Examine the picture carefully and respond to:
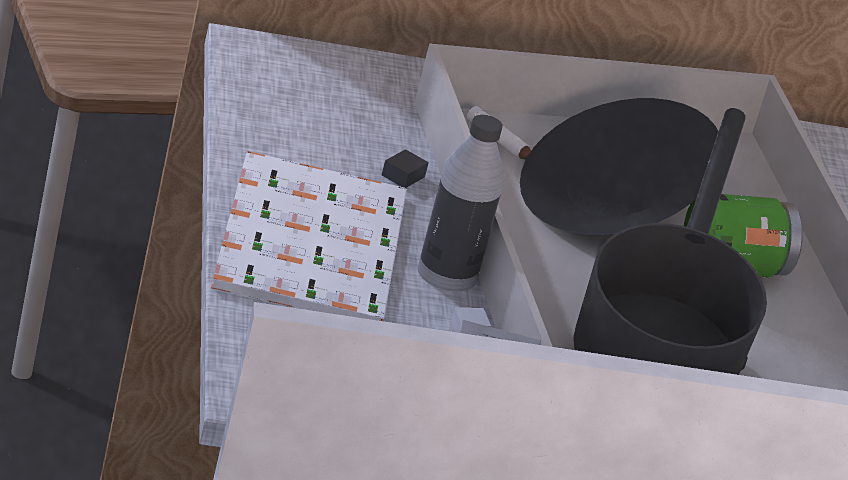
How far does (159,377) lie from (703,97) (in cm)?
77.8

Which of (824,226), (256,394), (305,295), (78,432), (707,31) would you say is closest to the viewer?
(256,394)

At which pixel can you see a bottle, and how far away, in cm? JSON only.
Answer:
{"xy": [464, 209], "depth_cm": 301.0}

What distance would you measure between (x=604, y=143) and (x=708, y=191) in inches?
10.57

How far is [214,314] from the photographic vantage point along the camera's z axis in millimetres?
2937

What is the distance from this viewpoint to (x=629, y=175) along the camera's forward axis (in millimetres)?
3244

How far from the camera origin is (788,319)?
314.8cm

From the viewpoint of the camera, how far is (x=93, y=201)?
462.5cm

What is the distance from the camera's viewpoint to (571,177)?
3266 millimetres

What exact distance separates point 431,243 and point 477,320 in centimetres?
11.3

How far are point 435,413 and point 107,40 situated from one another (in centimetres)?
170.6

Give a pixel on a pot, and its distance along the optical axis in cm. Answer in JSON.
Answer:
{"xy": [676, 285], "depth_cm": 305.9}

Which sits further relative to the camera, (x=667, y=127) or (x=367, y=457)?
(x=667, y=127)

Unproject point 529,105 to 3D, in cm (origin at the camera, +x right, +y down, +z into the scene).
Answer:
(11.5, -14.7, 338.1)

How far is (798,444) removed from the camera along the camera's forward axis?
2540mm

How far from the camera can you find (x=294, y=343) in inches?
96.78

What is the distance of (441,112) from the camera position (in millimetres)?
3257

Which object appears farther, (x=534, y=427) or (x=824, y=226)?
(x=824, y=226)

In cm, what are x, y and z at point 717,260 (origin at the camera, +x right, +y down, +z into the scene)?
(28.7, 2.0, 302.1)
